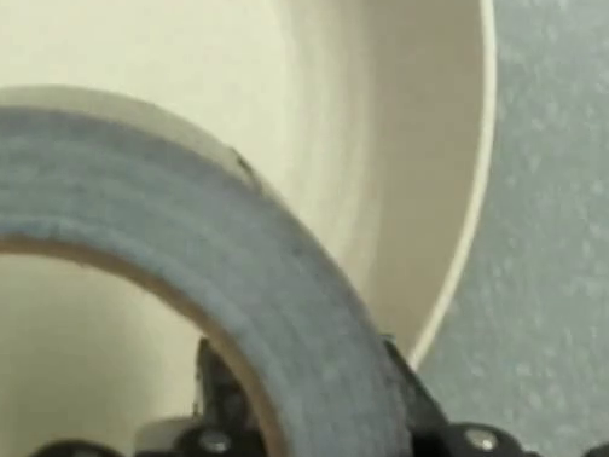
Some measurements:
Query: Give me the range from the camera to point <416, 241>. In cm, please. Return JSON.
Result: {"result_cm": 22.0}
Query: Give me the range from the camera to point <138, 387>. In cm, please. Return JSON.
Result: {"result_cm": 23.8}
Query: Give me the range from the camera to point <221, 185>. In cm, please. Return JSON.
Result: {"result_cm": 12.3}
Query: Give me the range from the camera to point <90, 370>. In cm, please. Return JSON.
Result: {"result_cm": 23.5}
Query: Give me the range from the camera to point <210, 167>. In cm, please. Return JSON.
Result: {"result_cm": 12.2}
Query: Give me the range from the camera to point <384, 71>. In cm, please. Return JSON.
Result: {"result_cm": 22.7}
